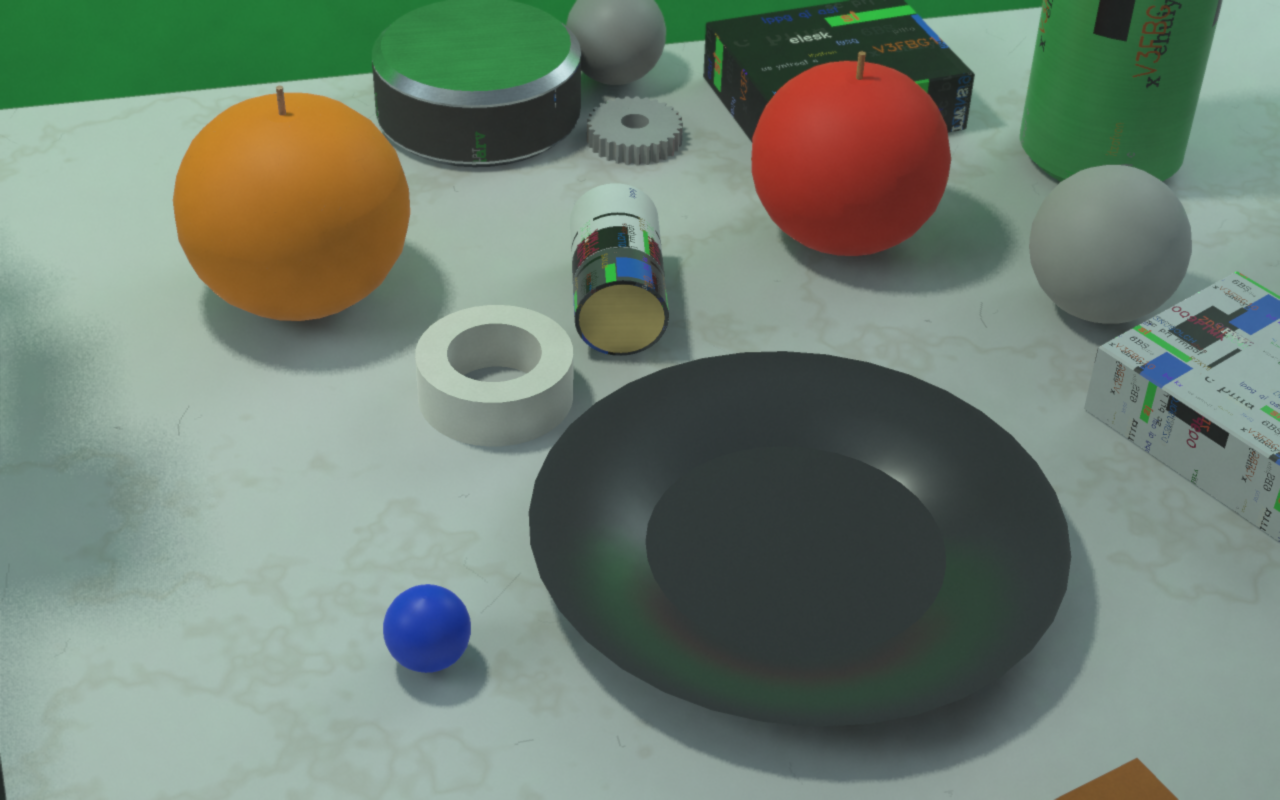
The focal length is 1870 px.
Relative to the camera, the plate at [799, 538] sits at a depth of 58.7 cm.
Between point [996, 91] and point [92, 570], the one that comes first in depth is point [92, 570].
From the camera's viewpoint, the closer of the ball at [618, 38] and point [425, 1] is the ball at [618, 38].
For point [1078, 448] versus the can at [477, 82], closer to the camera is point [1078, 448].
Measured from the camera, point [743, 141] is 77.4 cm away.
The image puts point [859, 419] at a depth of 62.3 cm.
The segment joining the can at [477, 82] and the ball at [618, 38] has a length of 7.2 cm.
